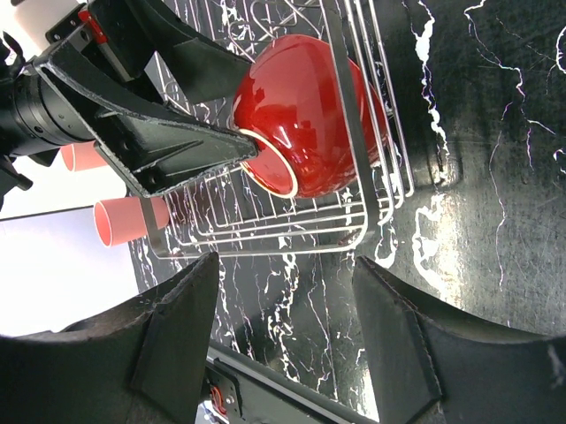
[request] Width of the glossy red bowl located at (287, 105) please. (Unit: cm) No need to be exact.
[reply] 7 centimetres.
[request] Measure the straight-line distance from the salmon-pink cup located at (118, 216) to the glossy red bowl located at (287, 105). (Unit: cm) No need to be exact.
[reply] 43 centimetres.
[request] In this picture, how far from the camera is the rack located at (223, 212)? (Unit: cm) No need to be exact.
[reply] 49 centimetres.
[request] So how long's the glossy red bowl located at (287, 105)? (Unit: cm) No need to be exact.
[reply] 10 centimetres.
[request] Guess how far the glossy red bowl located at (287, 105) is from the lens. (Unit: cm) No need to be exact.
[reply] 20 centimetres.
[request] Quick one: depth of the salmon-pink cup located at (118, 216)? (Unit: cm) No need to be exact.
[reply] 54 centimetres.
